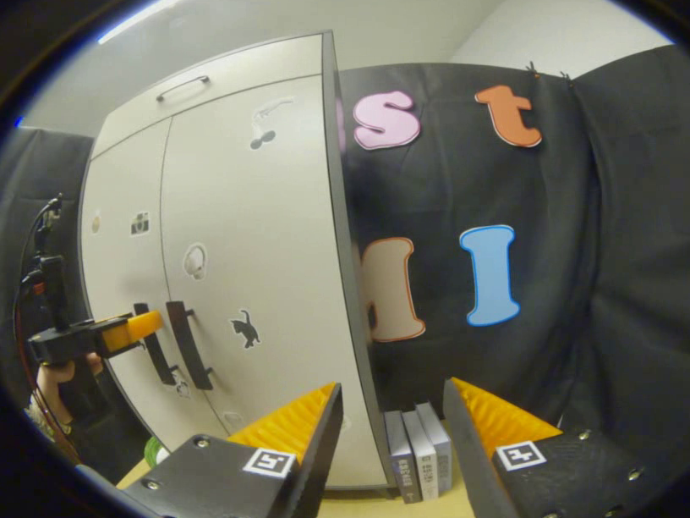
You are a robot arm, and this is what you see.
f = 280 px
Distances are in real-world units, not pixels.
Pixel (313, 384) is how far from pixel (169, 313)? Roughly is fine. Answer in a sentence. I'd say 231 millimeters.
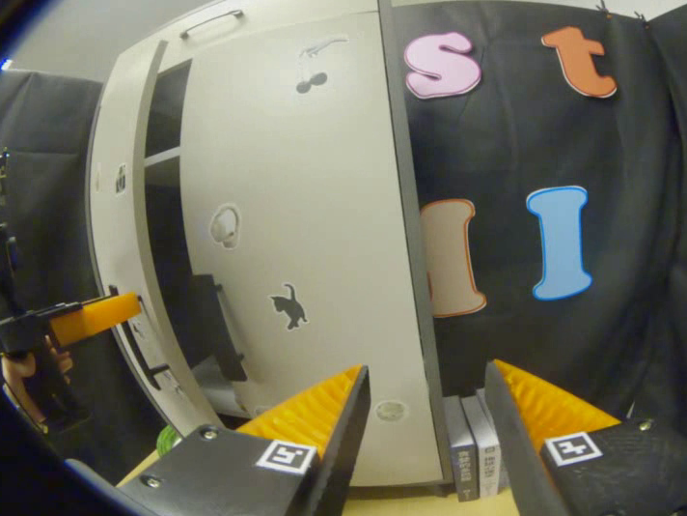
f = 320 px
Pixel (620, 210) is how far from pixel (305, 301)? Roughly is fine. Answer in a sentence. I'd say 700 millimeters.
